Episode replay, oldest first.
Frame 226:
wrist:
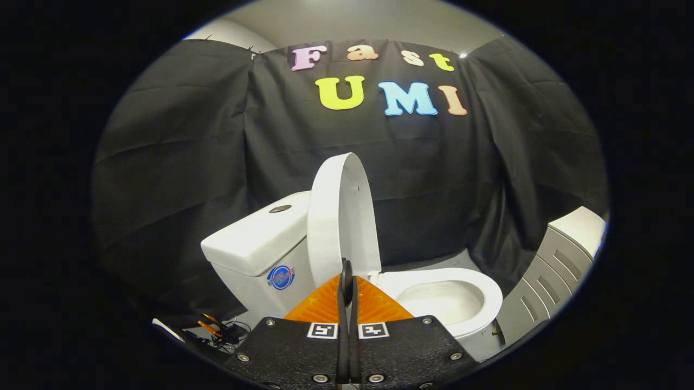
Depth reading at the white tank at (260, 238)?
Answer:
approximately 0.207m
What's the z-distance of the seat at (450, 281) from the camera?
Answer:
approximately 0.419m
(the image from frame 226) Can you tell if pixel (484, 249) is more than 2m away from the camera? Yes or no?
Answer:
no
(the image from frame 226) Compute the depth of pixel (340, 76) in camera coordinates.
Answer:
approximately 0.920m
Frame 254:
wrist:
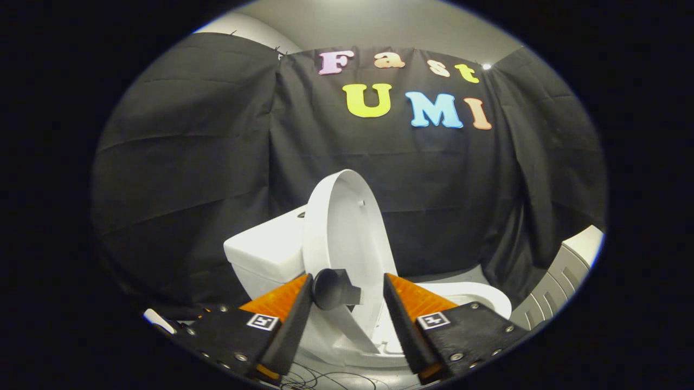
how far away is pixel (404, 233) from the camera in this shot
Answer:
approximately 1.076m
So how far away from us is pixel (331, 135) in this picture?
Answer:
approximately 1.008m
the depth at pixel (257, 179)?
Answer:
approximately 0.915m
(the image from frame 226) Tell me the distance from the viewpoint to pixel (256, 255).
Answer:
approximately 0.179m
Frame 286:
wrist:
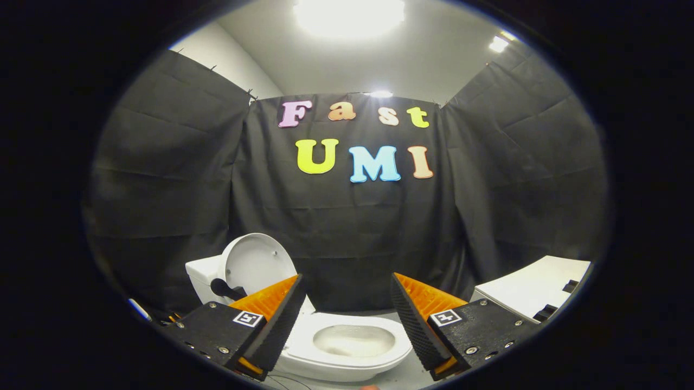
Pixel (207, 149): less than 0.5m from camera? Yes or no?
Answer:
no
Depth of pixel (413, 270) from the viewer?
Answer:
approximately 1.142m
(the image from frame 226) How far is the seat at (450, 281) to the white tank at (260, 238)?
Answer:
approximately 0.537m
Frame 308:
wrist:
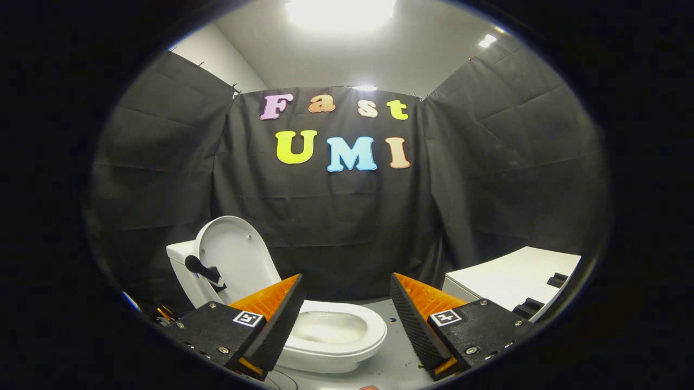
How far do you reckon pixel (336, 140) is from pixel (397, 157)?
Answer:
approximately 0.497m
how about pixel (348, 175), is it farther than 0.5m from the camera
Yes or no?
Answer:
yes
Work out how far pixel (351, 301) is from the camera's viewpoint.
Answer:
approximately 1.138m
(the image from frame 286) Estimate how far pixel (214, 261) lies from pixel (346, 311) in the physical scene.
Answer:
approximately 1.154m
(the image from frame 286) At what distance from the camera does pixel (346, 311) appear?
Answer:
approximately 1.084m
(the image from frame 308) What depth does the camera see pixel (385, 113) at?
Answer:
approximately 1.382m
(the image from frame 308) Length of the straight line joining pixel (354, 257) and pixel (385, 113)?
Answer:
approximately 1.405m
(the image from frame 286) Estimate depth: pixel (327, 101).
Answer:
approximately 1.385m
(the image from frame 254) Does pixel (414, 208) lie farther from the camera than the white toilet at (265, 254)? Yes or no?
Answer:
yes
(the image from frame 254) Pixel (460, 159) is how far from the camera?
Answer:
approximately 0.949m
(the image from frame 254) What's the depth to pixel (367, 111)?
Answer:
approximately 0.981m
